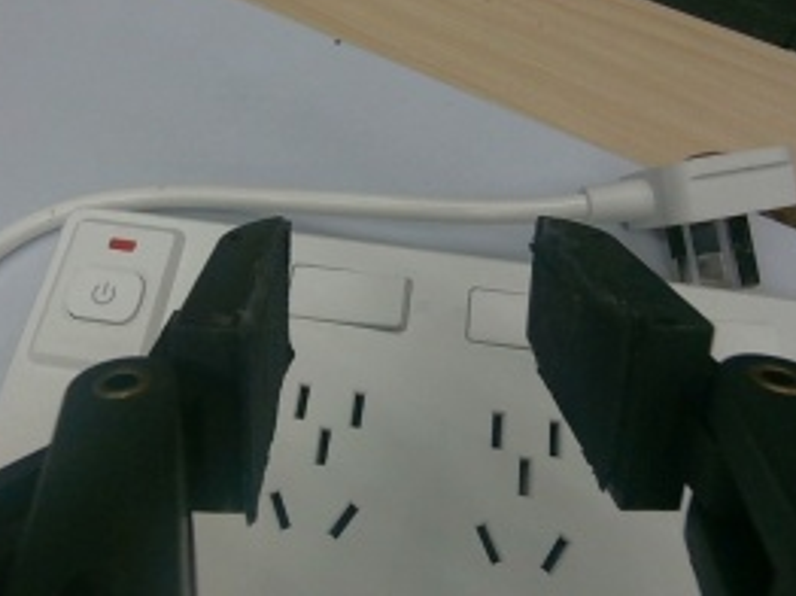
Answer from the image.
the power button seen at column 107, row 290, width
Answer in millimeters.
13
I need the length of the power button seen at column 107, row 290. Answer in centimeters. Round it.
2
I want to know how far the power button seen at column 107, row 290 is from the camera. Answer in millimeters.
160
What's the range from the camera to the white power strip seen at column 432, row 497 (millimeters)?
140
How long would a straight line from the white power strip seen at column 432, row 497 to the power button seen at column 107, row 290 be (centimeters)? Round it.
9
